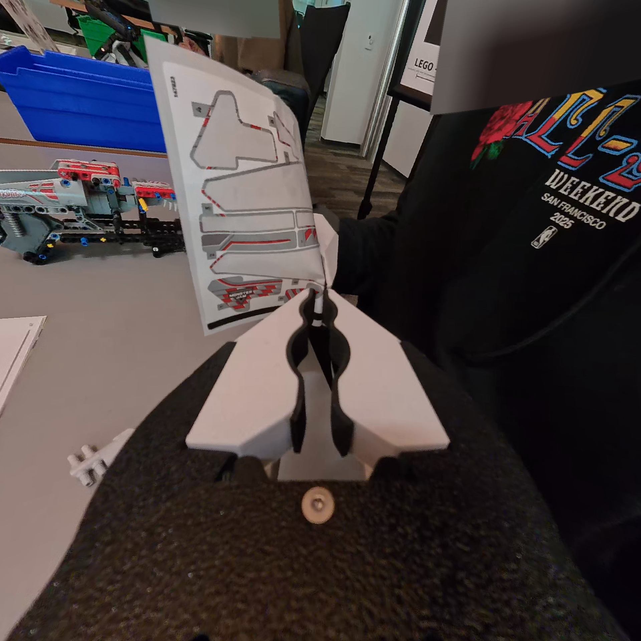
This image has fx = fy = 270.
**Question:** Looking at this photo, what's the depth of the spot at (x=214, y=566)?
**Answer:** The spot at (x=214, y=566) sits about 4.3 centimeters away.

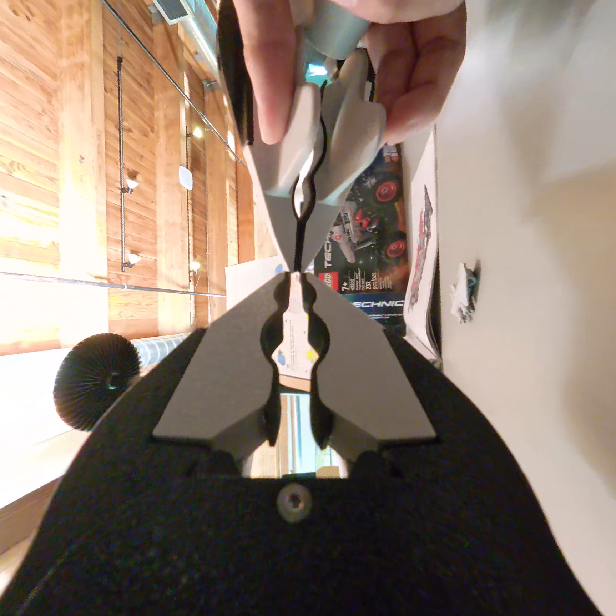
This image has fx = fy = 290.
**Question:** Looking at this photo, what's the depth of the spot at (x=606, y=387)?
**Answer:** The spot at (x=606, y=387) sits about 7.7 centimeters away.

